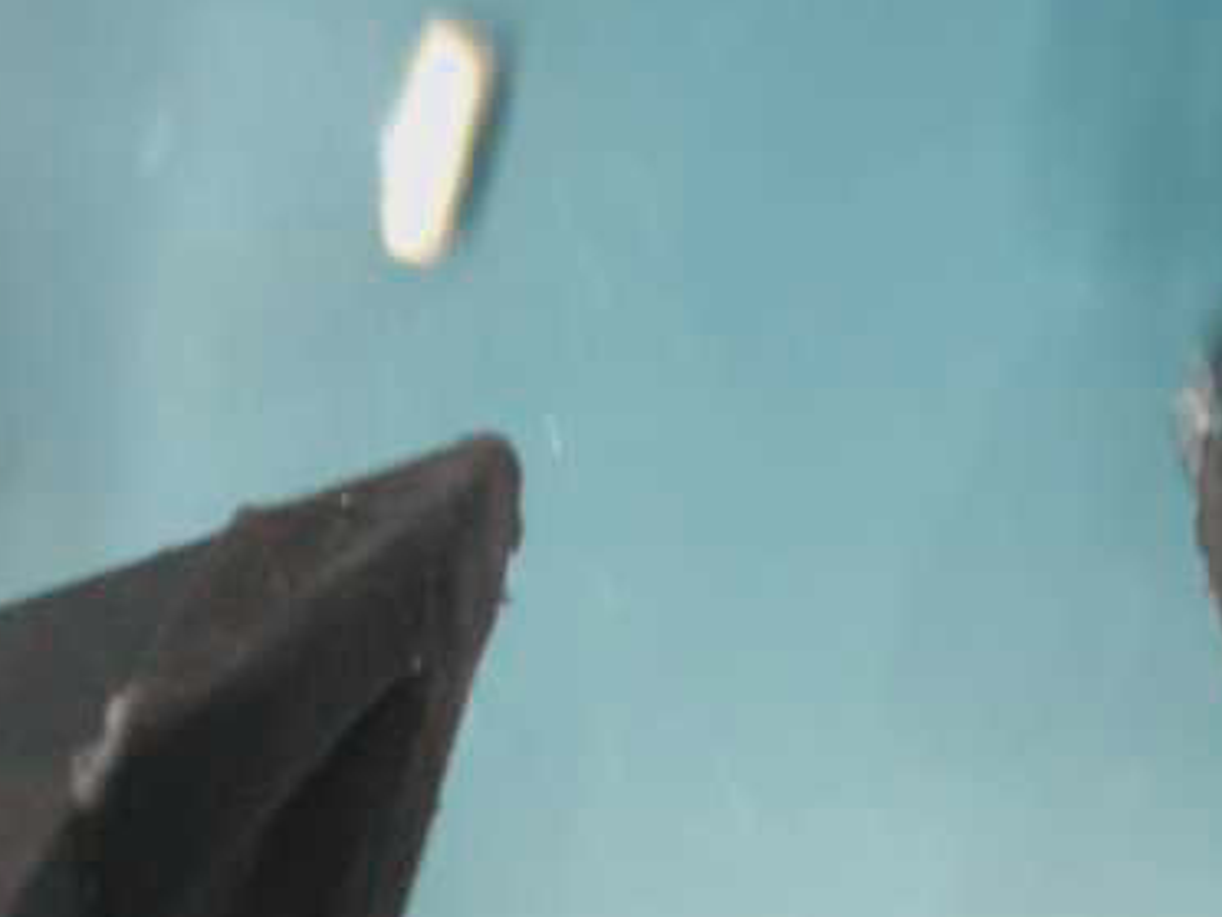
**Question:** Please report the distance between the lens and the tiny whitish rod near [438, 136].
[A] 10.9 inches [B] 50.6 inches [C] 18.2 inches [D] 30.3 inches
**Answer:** A

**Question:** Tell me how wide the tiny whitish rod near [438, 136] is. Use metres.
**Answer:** 0.012 metres.

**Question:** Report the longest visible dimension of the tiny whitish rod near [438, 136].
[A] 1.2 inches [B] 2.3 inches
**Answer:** A

